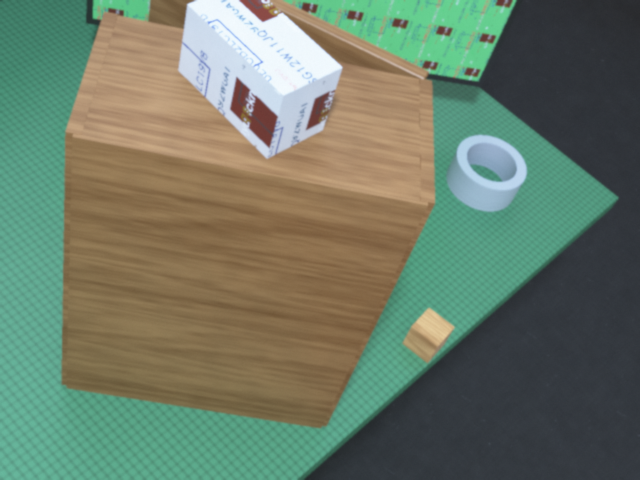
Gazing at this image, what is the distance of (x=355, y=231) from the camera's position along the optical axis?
81.7 centimetres

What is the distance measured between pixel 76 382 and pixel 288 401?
9.25 inches

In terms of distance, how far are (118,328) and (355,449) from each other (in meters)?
0.90

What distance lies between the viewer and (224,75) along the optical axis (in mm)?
769

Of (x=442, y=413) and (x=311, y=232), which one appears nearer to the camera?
(x=311, y=232)

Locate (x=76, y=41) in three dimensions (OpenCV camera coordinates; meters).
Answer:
(-0.359, -0.293, 1.400)

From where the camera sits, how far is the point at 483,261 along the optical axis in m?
1.31

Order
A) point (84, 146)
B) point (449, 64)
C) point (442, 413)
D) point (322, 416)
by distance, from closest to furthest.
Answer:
point (84, 146) → point (322, 416) → point (449, 64) → point (442, 413)

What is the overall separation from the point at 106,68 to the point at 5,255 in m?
0.43

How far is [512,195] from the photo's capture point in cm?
136.3

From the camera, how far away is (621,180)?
7.834 feet

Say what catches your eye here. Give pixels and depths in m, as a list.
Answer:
- box [258, 71]: 0.732 m

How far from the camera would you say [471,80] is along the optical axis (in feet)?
4.57

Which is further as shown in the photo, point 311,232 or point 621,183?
point 621,183

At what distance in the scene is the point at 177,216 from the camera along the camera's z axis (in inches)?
32.10

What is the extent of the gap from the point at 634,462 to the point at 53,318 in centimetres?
126.3

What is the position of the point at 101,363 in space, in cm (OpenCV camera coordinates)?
(-23.3, 13.2, 101.3)

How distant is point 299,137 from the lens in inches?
31.15
